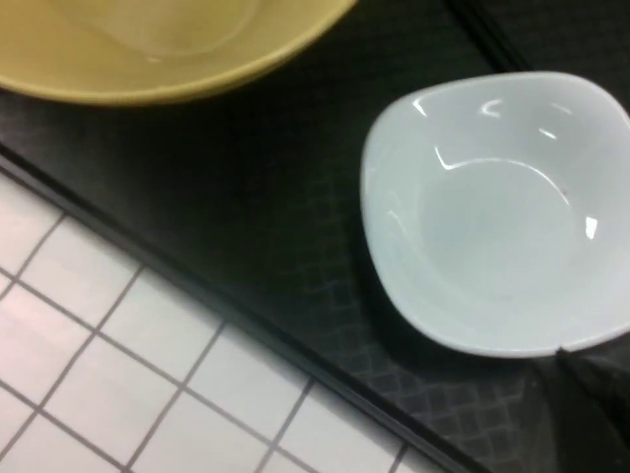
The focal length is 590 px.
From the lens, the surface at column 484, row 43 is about 316 millimeters away.
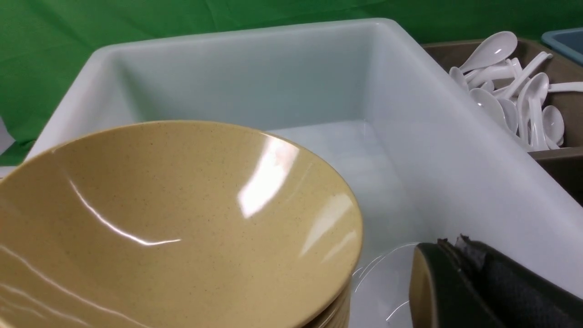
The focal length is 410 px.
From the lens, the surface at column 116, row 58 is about 526 millimeters away.
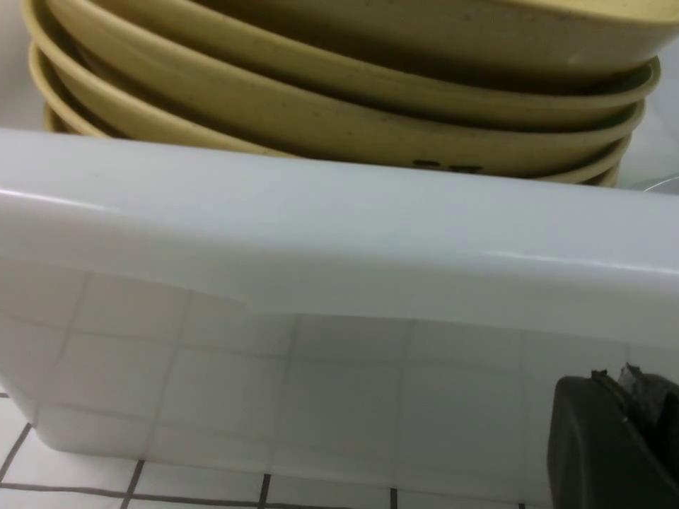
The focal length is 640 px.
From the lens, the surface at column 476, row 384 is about 158 millimeters away.
